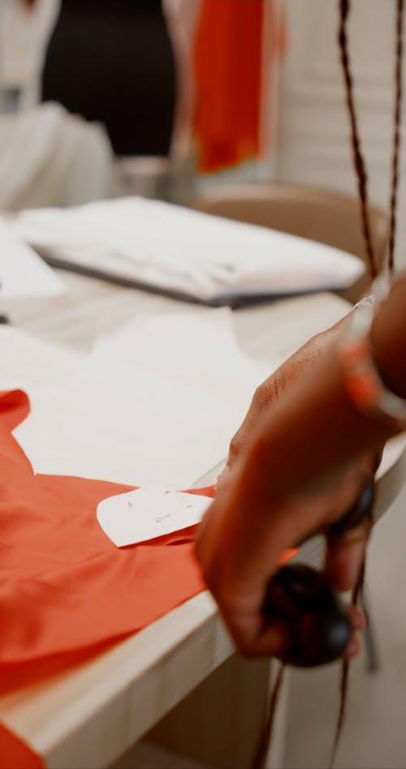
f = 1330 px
Camera-to-black scissor handle range?
Depth: 625 mm.
Depth to the spot at pixel column 266, row 570, please.
Maybe 624 mm.
Between the spot at pixel column 140, row 596 and the black scissor handle at column 313, row 601, how far is it?
roughly 253 mm
If you measured from the camera, would the spot at pixel column 267, row 596 or the spot at pixel column 140, row 596 be closer?
The spot at pixel column 267, row 596 sits closer.
Is the separation between the spot at pixel column 143, row 579 and the camera under 600 mm? Reply YES or NO.
NO
